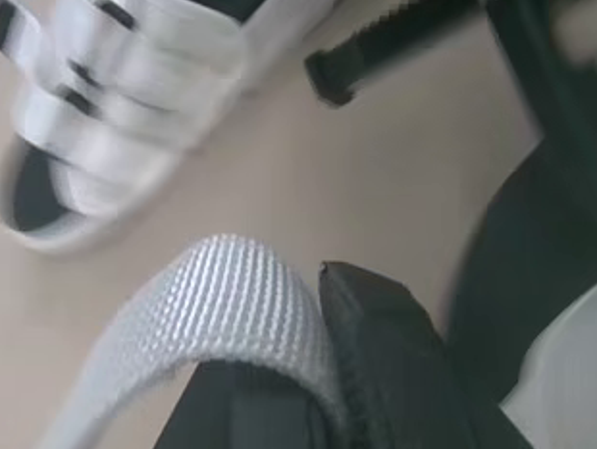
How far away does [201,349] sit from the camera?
0.224ft

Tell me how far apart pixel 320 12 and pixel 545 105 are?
16.3cm

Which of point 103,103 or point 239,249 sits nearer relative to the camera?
point 239,249

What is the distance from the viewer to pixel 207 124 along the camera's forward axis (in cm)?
29.9

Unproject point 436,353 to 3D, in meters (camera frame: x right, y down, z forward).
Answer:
(0.013, 0.012, 0.075)

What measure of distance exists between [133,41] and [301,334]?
0.223 meters

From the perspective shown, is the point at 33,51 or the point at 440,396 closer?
the point at 440,396

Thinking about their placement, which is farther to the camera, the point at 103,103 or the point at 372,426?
the point at 103,103

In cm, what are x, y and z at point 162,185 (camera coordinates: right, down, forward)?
(-5.6, -1.6, 31.4)

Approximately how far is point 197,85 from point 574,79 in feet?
0.582

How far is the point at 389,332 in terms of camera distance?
7.5 cm

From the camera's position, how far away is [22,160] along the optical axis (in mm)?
366

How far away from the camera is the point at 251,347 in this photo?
0.225 ft

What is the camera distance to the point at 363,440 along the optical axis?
67 mm

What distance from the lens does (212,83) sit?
29.0cm

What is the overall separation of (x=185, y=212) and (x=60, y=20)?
0.291ft

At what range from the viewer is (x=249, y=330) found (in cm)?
7.1

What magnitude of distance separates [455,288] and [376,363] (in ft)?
0.419

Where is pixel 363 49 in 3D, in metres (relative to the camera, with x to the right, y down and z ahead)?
(0.014, -0.039, 0.173)

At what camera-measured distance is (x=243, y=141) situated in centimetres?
29.9

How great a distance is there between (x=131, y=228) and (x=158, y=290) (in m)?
0.257
